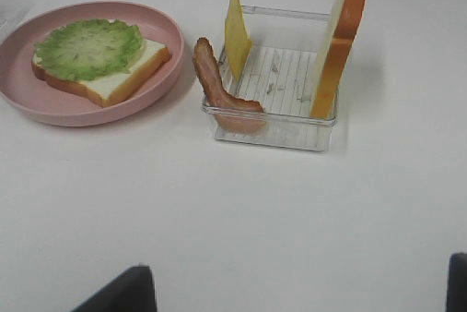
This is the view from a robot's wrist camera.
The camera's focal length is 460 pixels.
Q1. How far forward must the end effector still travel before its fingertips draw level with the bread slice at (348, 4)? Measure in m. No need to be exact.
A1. Approximately 0.34 metres

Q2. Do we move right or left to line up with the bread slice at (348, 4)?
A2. Right

